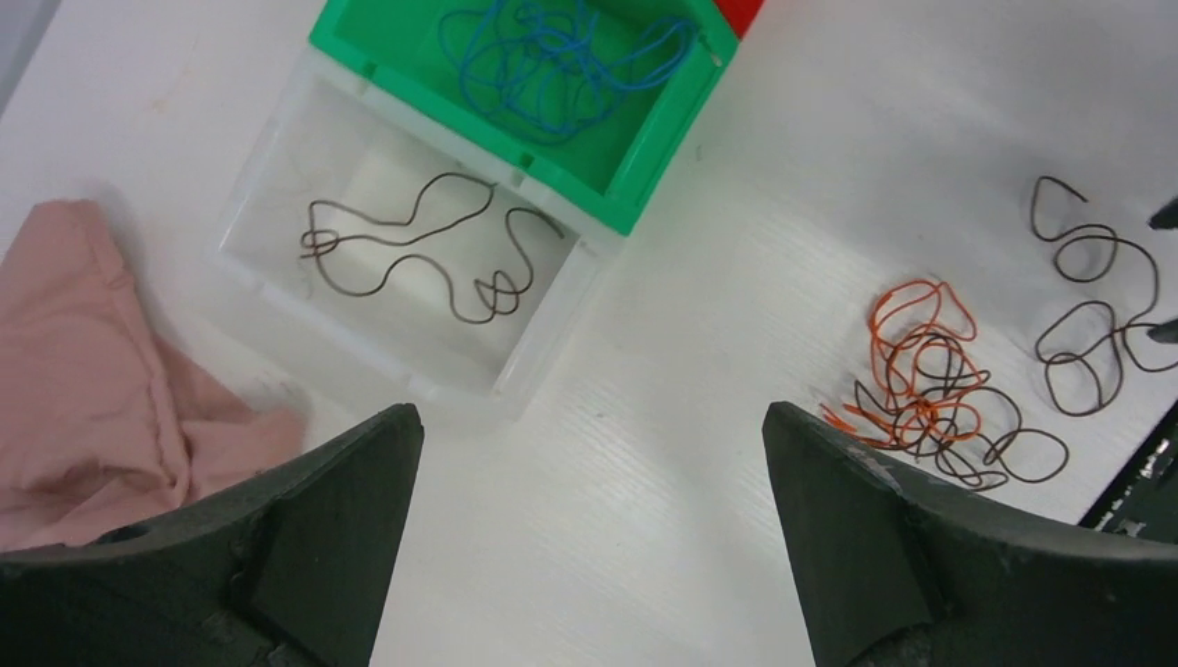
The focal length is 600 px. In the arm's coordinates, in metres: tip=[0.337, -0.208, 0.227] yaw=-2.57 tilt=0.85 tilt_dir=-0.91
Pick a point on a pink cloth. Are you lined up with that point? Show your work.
Pink cloth: at (128, 434)
Going straight down, the gripper lands at: (632, 351)
Gap right in the picture: about -0.296 m
Gap up in the picture: about -0.045 m
Picture right, in the arm's axes = (cos(yaw), sin(yaw)) = (cos(-2.57), sin(-2.57)) = (-0.841, -0.541)
Picture up, in the arm's axes = (-sin(yaw), cos(yaw)) = (0.541, -0.841)
Move = gap right * picture right + gap up * picture up = -0.296 * (-0.841, -0.541) + (-0.045) * (0.541, -0.841) = (0.225, 0.198) m
Goal = tip + move = (0.337, -0.208) + (0.225, 0.198) = (0.562, -0.010) m
Distance to move = sqrt(0.225^2 + 0.198^2) = 0.300 m
Lined up (within 0.02 m)? 0.300 >= 0.02, so no
